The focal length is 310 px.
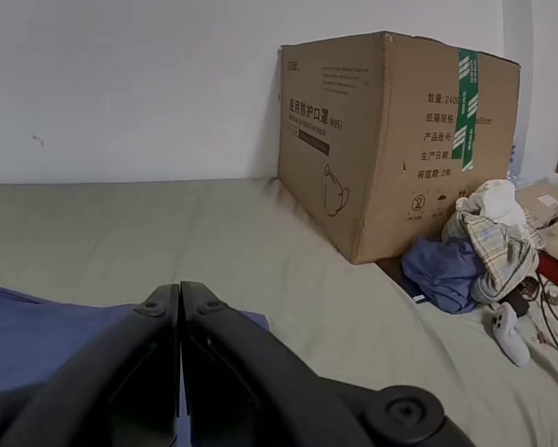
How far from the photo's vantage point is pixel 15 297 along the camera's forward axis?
17.40 inches

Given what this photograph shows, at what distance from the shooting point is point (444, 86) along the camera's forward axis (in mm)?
599

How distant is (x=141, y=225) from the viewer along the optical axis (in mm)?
776

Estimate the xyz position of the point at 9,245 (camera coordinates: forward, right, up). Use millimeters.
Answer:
(572, -639, -94)

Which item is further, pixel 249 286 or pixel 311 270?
pixel 311 270

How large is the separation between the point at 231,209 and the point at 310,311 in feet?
1.46

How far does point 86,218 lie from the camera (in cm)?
76.0

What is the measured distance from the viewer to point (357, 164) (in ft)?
2.27

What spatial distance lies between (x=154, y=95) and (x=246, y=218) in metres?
0.55

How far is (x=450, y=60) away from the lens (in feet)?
1.90

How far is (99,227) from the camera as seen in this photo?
735 mm

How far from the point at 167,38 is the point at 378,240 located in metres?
0.90

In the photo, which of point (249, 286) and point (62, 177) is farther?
point (62, 177)

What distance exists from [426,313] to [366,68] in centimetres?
49.6

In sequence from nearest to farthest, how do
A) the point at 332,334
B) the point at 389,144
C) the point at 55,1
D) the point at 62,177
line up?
the point at 332,334 < the point at 389,144 < the point at 55,1 < the point at 62,177

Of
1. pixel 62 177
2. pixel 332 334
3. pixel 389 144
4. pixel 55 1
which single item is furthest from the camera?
pixel 62 177

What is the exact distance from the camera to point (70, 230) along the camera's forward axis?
694 mm

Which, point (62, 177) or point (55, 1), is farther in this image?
point (62, 177)

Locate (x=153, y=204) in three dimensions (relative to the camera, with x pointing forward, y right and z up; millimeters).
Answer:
(901, -378, 51)

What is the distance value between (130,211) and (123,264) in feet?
0.90

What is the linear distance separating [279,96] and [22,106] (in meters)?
0.98

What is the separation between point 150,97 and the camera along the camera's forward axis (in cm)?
95.5

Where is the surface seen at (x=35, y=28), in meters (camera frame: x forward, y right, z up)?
(0.690, -0.815, 0.653)
